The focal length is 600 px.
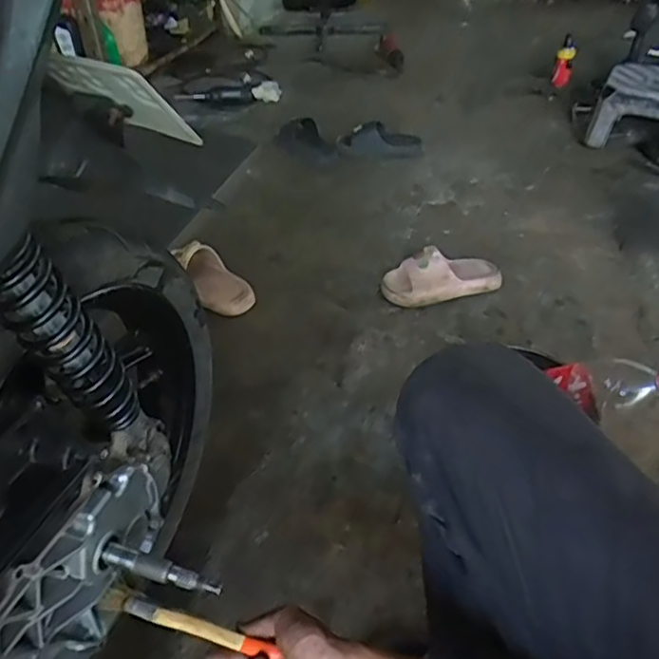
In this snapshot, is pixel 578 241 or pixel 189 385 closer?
pixel 189 385

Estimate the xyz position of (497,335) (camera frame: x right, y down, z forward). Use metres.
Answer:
(0.317, 0.012, 1.139)

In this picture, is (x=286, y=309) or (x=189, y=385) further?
(x=286, y=309)

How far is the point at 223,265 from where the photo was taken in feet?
4.152

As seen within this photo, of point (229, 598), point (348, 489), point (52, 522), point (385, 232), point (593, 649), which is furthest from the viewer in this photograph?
point (385, 232)

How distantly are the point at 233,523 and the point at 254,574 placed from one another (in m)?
0.080

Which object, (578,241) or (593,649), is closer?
(593,649)

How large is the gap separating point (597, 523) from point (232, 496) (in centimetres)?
59.4

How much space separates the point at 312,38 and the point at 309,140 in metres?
0.999

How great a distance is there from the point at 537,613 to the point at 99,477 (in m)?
0.353

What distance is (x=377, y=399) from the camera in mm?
1015

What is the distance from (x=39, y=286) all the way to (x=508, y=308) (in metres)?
0.974

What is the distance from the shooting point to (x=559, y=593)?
0.396 m

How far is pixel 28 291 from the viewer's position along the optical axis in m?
0.394

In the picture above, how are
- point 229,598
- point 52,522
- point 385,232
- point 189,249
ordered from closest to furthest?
point 52,522
point 229,598
point 189,249
point 385,232

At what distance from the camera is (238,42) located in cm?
243.2

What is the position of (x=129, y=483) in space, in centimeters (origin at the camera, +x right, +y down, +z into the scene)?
(-18.4, 14.2, 55.2)

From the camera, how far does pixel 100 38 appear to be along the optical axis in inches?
73.12

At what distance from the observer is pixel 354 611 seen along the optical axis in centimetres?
76.3

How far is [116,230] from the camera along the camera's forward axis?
589 millimetres

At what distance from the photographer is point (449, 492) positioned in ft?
1.458

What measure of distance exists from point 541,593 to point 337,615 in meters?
0.430

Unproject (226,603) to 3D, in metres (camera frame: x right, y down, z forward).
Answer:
(-0.129, 0.343, 0.754)
